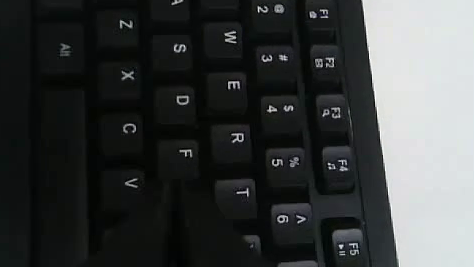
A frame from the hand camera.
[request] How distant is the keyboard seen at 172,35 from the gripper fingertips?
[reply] Approximately 3.2 inches.
